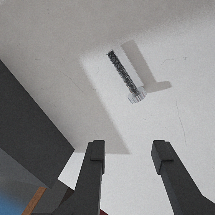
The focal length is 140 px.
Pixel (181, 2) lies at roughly 7.3 cm from the camera.
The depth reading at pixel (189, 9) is 7.4 cm.
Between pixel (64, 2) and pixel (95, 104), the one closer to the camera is pixel (64, 2).
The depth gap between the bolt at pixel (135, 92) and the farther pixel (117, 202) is 20.3 cm.
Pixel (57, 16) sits 9.9 cm from the camera.
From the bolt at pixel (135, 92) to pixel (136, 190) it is 20.0 cm.
